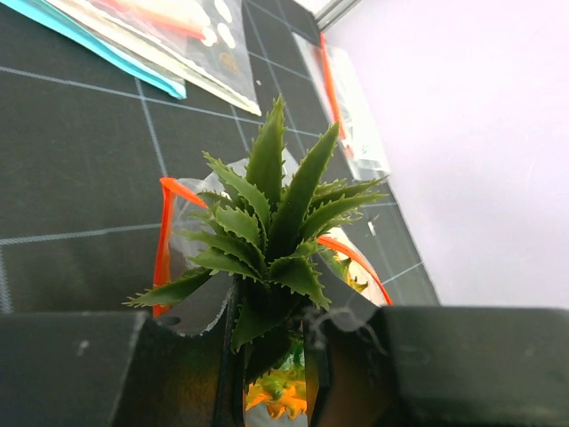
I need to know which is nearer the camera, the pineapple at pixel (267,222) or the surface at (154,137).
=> the pineapple at pixel (267,222)
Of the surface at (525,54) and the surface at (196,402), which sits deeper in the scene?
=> the surface at (525,54)
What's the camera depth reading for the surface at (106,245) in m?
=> 0.209 m
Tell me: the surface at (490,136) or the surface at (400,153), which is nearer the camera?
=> the surface at (490,136)
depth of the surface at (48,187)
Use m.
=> 0.198 m
